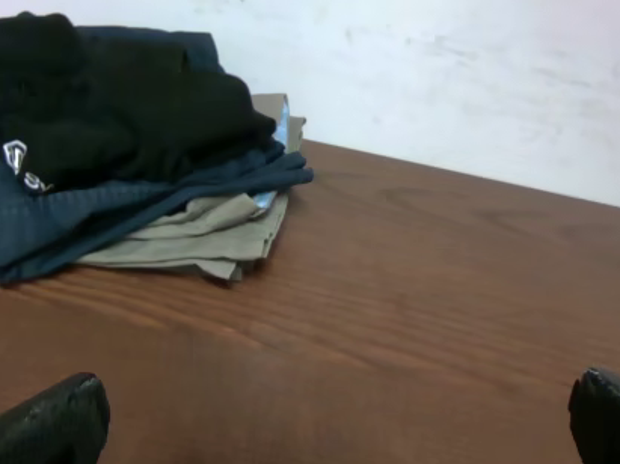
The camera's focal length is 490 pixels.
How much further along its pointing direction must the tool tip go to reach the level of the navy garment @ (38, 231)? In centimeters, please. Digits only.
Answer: 19.6
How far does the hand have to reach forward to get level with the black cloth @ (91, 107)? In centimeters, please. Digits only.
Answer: 26.4
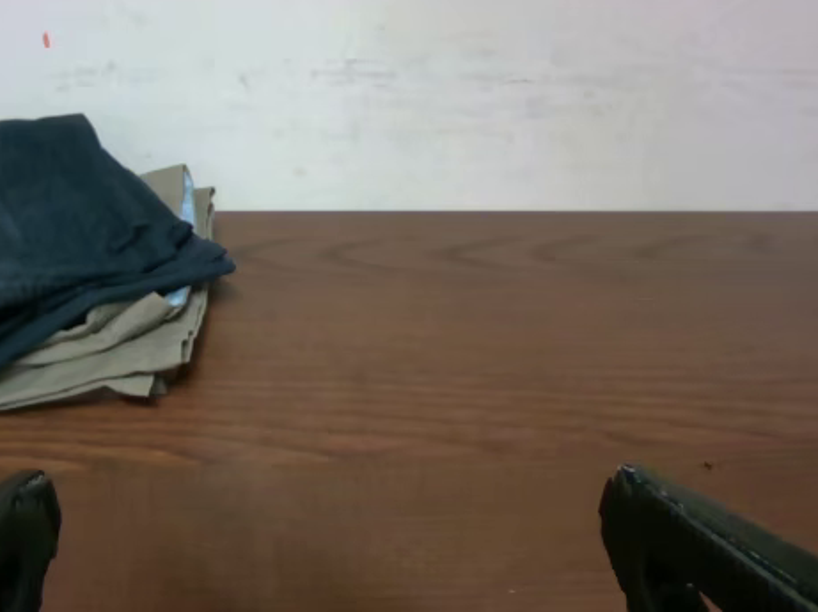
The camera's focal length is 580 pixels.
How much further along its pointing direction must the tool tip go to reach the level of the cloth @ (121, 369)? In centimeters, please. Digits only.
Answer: 21.6
